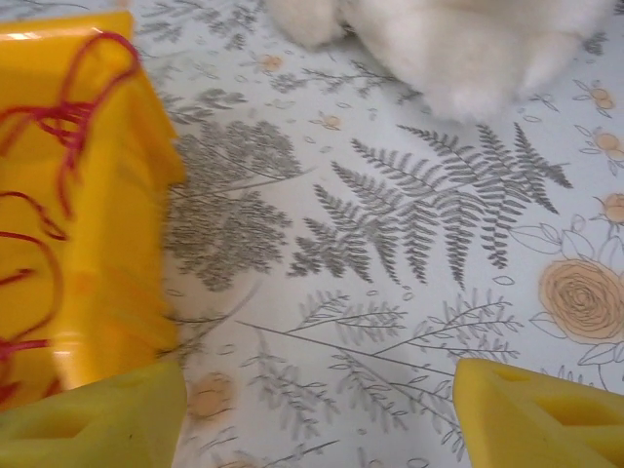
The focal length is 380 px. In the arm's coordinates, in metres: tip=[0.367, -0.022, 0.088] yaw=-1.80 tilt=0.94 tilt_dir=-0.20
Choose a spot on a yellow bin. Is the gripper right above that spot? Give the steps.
Yellow bin: pixel (107, 329)
Spot straight below the gripper: (326, 404)
Offset right in the picture ≈ -0.065 m
Offset up in the picture ≈ 0.018 m
Picture right, in the arm's axes = (cos(yaw), sin(yaw)) = (cos(-1.80), sin(-1.80)) = (-0.227, -0.974)
Picture up, in the arm's axes = (-sin(yaw), cos(yaw)) = (0.974, -0.227)
Move = offset right × picture right + offset up × picture up = -0.065 × (-0.227, -0.974) + 0.018 × (0.974, -0.227) = (0.032, 0.059) m
New position = tip + move = (0.367, -0.022) + (0.032, 0.059) = (0.399, 0.037) m
Length of the move = √(0.032² + 0.059²) = 0.067 m
Lined up (within 0.02 m)? 0.067 ≥ 0.02, so no
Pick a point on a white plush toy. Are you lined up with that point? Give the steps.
White plush toy: pixel (478, 56)
Spot straight below the gripper: (326, 404)
Offset right in the picture ≈ 0.074 m
Offset up in the picture ≈ 0.136 m
Picture right, in the arm's axes = (cos(yaw), sin(yaw)) = (cos(-1.80), sin(-1.80)) = (-0.227, -0.974)
Picture up, in the arm's axes = (-sin(yaw), cos(yaw)) = (0.974, -0.227)
Move = offset right × picture right + offset up × picture up = 0.074 × (-0.227, -0.974) + 0.136 × (0.974, -0.227) = (0.116, -0.103) m
New position = tip + move = (0.367, -0.022) + (0.116, -0.103) = (0.483, -0.125) m
Length of the move = √(0.116² + (-0.103)²) = 0.155 m
Lined up (within 0.02 m)? 0.155 ≥ 0.02, so no
